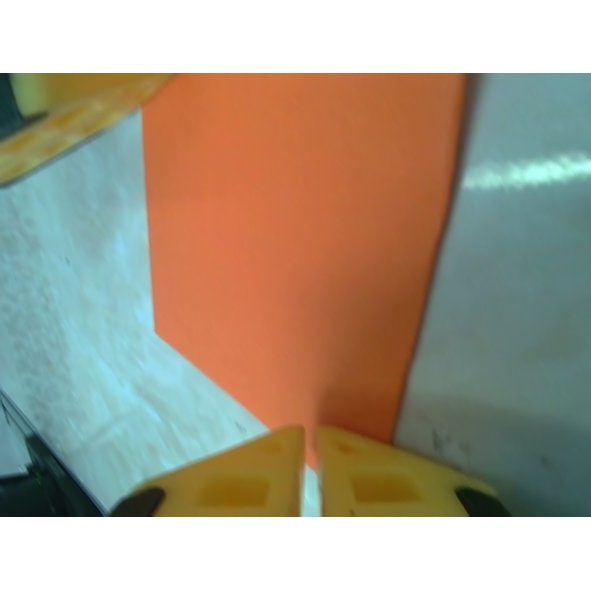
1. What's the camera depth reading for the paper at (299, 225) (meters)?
0.083
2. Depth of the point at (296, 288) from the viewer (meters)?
0.089
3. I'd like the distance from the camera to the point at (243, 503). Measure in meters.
0.072
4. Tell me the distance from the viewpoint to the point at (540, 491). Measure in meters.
0.061
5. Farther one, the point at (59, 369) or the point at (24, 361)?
point at (24, 361)
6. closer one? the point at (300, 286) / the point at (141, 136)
point at (300, 286)
